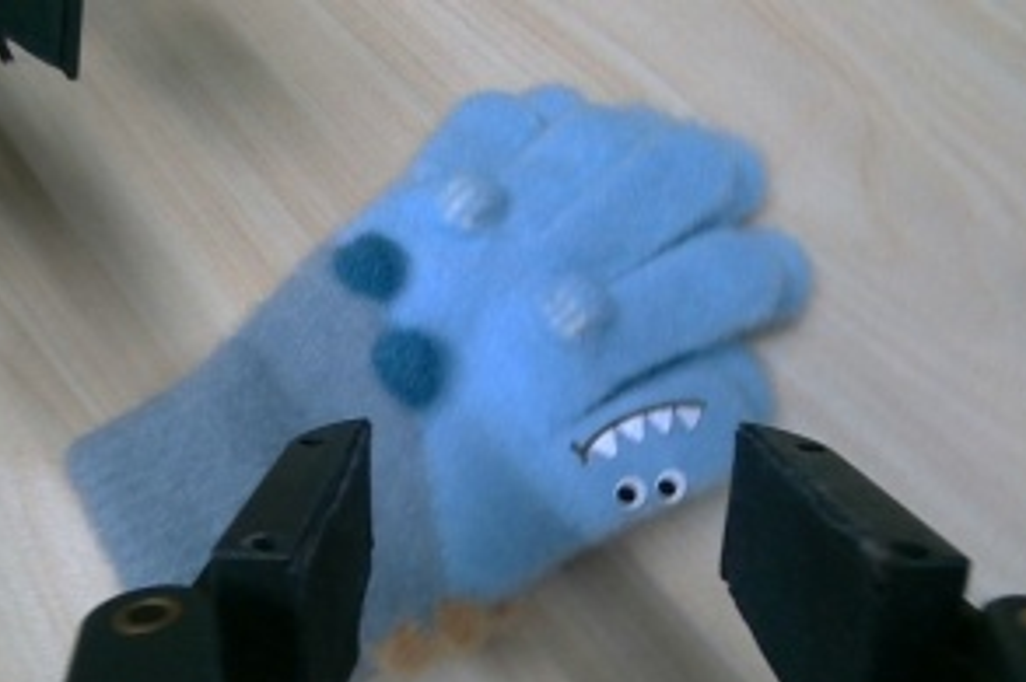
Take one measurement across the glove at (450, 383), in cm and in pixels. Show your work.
True span: about 7.3 cm
Opposite edges: (327, 243), (593, 545)
Apparent span = sqrt((593 - 327)^2 + (545 - 243)^2) = 402 px
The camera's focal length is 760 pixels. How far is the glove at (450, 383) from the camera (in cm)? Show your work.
Distance from the camera = focal length * true span / apparent span = 760 * 7.3 / 402 = 13.8 cm
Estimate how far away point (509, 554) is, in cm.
13.2
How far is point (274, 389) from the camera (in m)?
0.14
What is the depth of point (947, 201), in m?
0.15
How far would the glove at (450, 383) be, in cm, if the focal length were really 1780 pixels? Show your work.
Distance from the camera = focal length * true span / apparent span = 1780 * 7.3 / 402 = 32.3 cm
